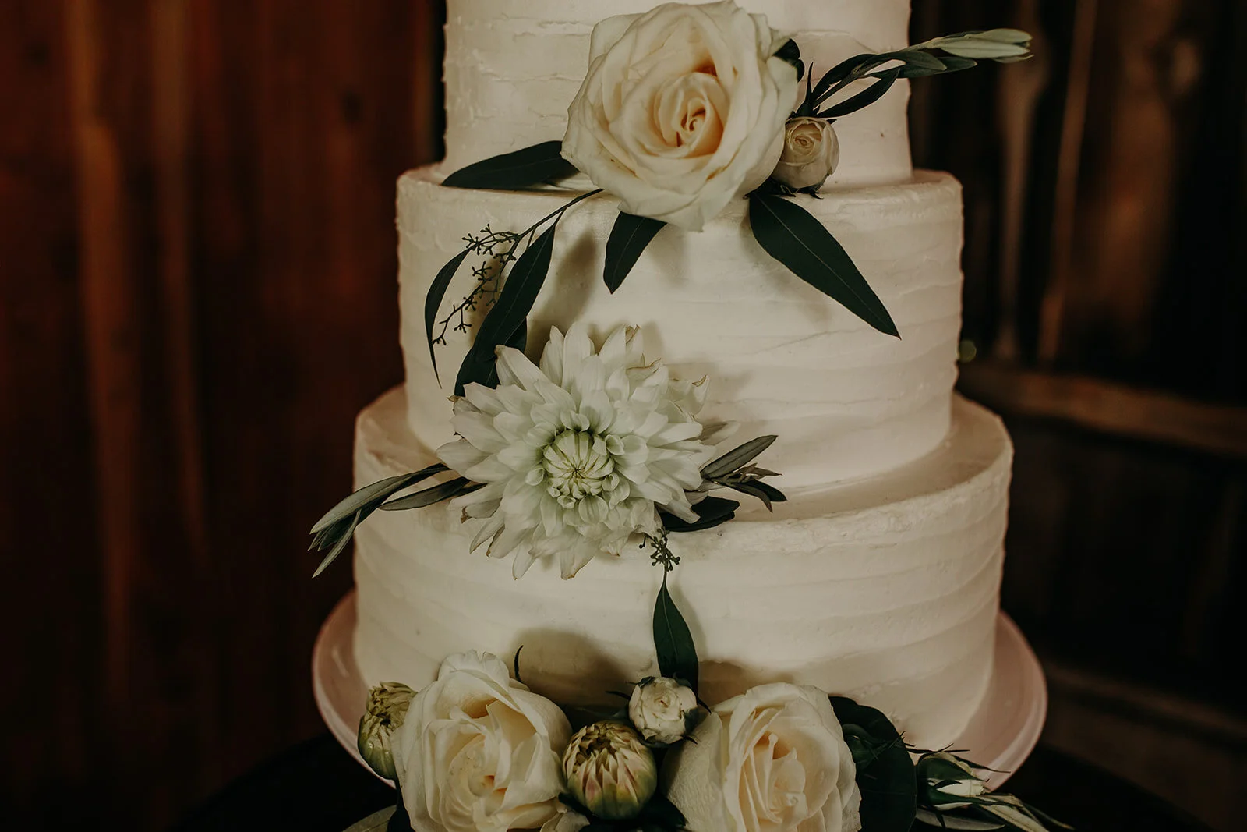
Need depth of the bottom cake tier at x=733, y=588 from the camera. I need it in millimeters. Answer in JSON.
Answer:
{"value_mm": 575}
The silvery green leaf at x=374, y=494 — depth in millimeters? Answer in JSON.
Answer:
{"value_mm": 565}
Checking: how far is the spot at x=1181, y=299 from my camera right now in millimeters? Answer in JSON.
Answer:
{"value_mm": 918}
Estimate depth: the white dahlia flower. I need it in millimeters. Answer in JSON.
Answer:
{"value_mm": 523}
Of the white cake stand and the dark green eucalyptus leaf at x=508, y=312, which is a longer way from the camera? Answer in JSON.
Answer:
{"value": "white cake stand"}
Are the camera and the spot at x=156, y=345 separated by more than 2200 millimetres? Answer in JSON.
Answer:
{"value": false}
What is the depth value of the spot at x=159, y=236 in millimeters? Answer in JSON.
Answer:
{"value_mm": 878}
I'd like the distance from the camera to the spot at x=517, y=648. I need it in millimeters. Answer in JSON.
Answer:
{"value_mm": 596}
